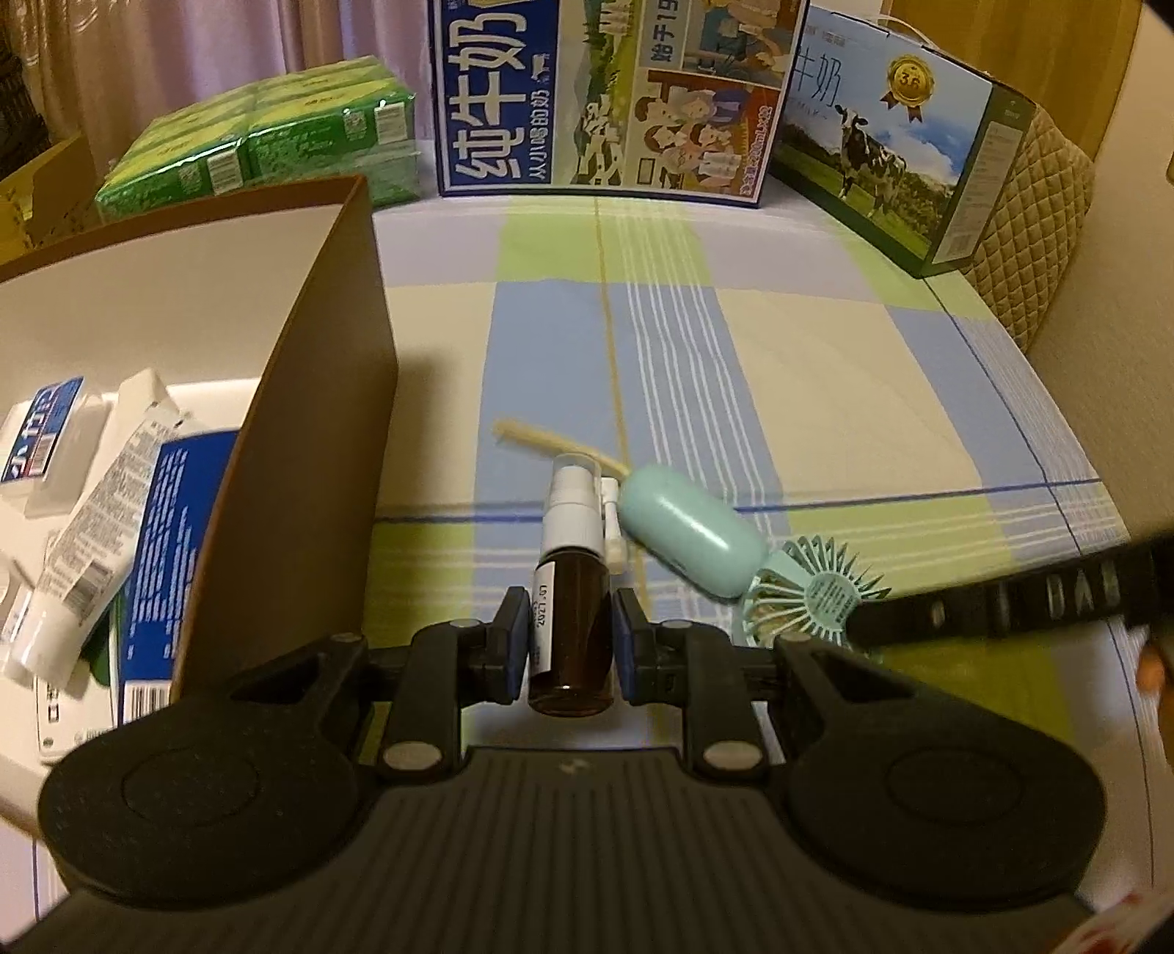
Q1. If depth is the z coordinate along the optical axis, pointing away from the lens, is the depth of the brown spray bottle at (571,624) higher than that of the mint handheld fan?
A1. No.

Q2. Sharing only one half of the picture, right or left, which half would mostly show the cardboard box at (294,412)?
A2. Left.

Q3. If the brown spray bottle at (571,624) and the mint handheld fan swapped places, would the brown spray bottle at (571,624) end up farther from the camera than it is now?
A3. Yes.

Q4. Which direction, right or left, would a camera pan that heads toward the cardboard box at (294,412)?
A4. Left.

